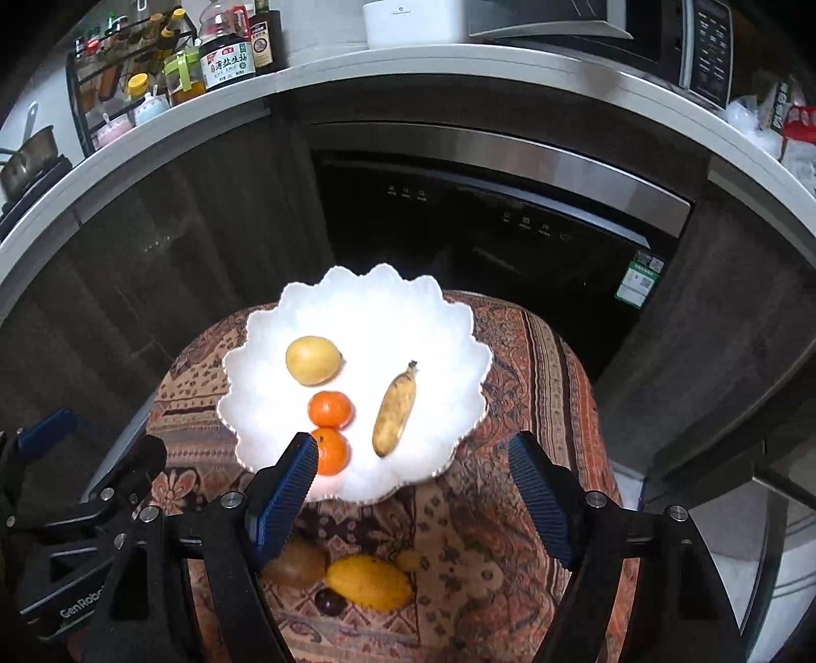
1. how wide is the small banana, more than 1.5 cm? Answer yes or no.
Yes
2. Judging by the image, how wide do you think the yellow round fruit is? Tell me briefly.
Best guess: 6.0 cm.
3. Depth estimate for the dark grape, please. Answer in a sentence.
It's about 19.8 cm away.
